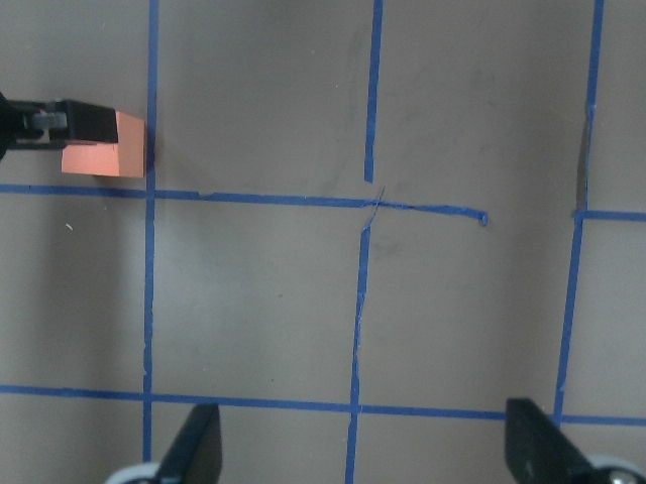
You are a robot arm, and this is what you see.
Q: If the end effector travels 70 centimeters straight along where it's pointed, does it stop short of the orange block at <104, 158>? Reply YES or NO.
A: NO
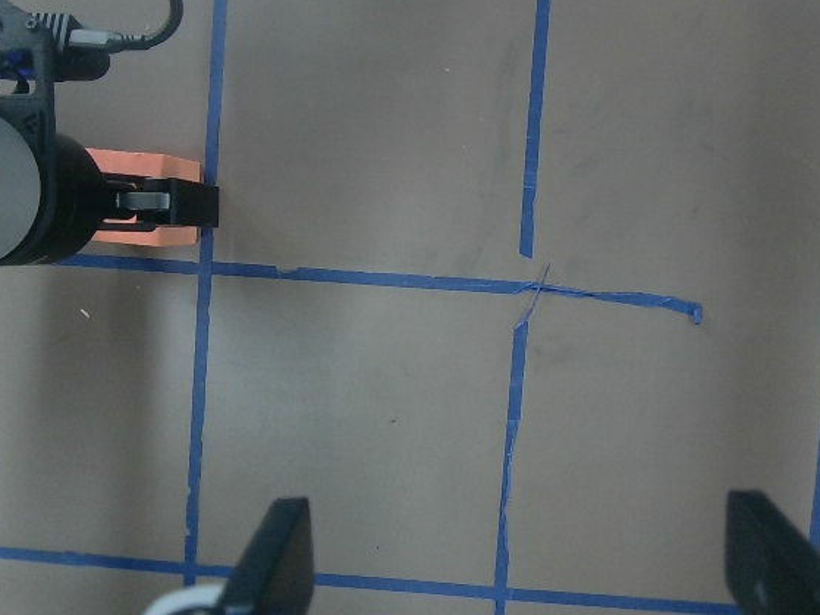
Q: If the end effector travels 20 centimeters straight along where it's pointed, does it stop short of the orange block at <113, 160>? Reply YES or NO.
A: YES
